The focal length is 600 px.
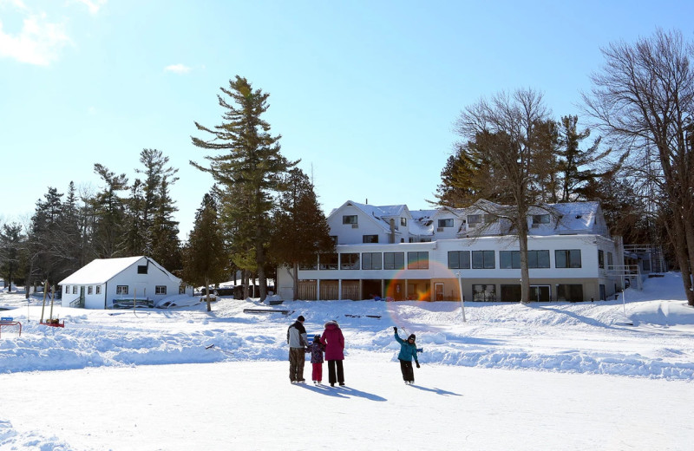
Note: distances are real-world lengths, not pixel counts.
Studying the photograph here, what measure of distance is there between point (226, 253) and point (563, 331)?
3085 cm

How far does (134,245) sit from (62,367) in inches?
2269

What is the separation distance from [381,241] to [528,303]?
17244mm

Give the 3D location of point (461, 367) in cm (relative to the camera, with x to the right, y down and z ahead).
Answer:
(343, 423, 1778)

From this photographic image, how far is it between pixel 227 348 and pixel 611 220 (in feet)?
151

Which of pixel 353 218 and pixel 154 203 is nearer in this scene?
pixel 353 218

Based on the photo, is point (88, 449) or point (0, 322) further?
point (0, 322)

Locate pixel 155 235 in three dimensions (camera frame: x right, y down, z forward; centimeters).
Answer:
(-2397, 125, 7469)

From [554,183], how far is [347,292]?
765 inches

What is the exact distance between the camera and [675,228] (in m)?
35.4

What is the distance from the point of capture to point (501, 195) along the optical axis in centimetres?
4209

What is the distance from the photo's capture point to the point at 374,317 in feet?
117

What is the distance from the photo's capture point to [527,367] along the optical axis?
17.3m

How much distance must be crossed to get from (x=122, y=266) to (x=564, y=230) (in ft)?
128

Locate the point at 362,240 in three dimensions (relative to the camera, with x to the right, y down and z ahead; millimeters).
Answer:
(1357, 1357, 53281)

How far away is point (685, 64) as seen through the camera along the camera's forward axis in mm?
32531

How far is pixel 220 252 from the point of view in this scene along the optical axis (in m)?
49.5

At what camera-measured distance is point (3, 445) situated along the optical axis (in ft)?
25.0

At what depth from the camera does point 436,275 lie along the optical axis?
47594mm

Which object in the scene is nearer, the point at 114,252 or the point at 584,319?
the point at 584,319

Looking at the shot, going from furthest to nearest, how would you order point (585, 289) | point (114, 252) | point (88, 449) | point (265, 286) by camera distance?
point (114, 252) > point (265, 286) > point (585, 289) > point (88, 449)

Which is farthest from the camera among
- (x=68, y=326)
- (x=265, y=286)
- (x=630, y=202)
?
(x=265, y=286)

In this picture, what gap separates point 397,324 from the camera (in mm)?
32312
